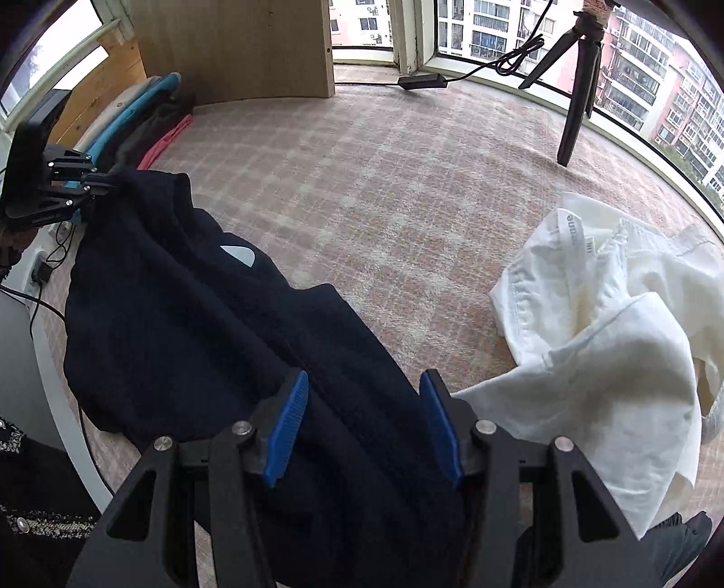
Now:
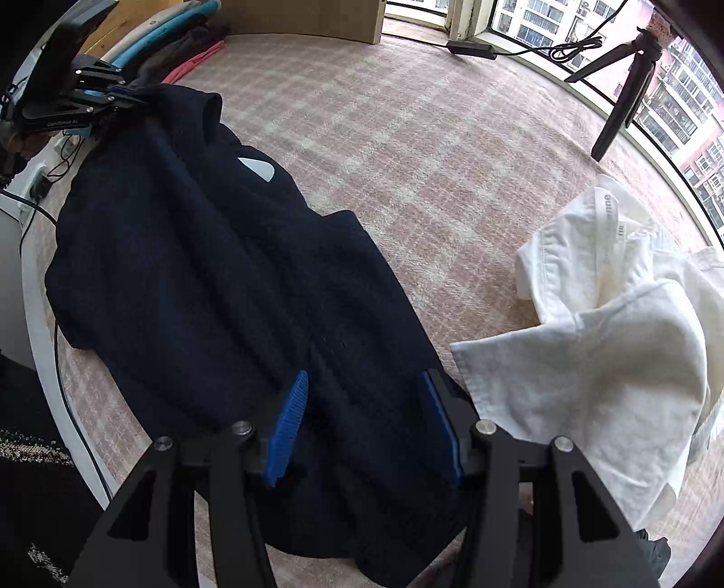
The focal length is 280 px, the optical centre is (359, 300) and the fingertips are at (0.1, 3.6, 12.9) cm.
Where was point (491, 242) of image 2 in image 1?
[467, 285]
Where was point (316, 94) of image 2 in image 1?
[283, 165]
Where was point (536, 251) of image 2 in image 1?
[506, 291]
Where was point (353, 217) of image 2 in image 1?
[332, 289]
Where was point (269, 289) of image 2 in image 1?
[267, 356]
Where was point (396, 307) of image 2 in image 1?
[383, 366]
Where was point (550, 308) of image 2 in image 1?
[526, 346]
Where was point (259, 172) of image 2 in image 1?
[241, 259]
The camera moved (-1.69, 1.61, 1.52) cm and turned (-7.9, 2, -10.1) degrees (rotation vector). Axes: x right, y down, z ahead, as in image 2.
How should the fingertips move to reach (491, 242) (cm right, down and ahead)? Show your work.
Match in image 1: (467, 285)
Lens distortion: too large to triangulate
Estimated depth ≈ 16.9 cm
Right of the camera ≈ 8.8 cm
Down from the camera ≈ -3.9 cm
Offset = (right, down, depth) − fingertips = (8.8, -3.9, 16.9) − (0.1, 3.6, 12.9) = (8.7, -7.5, 4.0) cm
Between the fingers? no
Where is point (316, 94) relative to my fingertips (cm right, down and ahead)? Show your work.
Match in image 1: (283, 165)
Lens distortion: too large to triangulate
Estimated depth ≈ 21.9 cm
Right of the camera ≈ -4.3 cm
Down from the camera ≈ -20.5 cm
Offset = (right, down, depth) − fingertips = (-4.3, -20.5, 21.9) − (0.1, 3.6, 12.9) = (-4.4, -24.1, 9.0) cm
Between the fingers? no
